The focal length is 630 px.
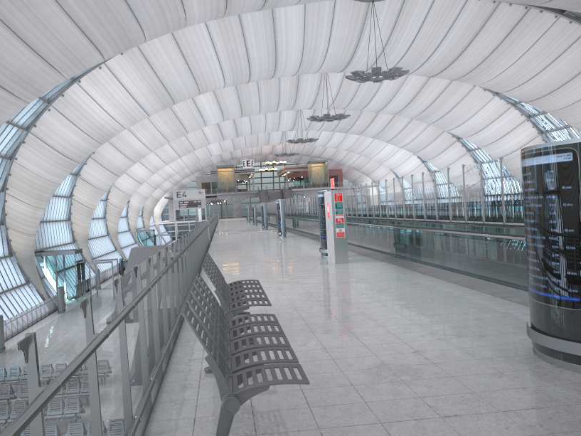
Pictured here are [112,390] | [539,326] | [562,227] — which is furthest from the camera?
[539,326]

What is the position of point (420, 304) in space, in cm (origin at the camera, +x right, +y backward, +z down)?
(183, -892, 121)

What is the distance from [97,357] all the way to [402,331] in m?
4.39

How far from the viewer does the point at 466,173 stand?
1415 cm

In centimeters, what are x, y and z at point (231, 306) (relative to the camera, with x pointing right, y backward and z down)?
(-64, -684, 96)

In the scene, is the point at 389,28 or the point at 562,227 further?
the point at 389,28

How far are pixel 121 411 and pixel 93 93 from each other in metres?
39.6

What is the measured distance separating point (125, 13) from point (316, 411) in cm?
2468

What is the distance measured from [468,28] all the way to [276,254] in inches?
1168

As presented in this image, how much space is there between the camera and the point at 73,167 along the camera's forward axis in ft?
152

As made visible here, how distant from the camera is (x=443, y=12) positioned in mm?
41374

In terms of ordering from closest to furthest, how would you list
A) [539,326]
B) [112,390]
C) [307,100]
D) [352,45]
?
[112,390] < [539,326] < [352,45] < [307,100]

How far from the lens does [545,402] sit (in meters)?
4.46

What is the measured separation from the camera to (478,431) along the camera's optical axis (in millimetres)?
3984

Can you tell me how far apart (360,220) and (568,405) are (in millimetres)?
19855

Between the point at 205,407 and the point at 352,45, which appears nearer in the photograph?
the point at 205,407

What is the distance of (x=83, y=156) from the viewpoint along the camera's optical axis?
1807 inches

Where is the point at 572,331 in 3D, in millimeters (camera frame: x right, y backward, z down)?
(2280, -5143, 915)

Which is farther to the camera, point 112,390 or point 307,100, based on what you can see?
point 307,100

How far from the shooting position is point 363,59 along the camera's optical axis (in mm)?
46455

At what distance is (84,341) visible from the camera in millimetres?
3186

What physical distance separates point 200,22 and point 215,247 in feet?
40.0

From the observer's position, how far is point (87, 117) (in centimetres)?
4217
